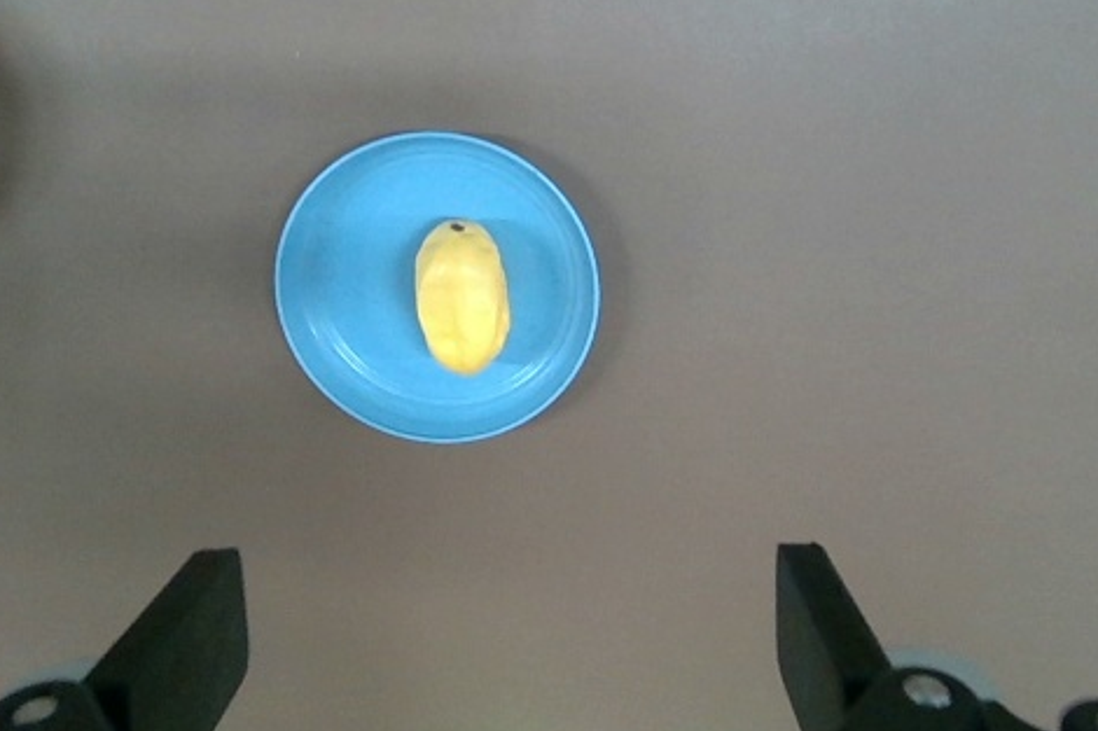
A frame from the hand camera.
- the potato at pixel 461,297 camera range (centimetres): 50
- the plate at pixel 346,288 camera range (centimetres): 56
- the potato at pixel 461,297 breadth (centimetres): 5
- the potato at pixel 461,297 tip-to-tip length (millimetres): 87
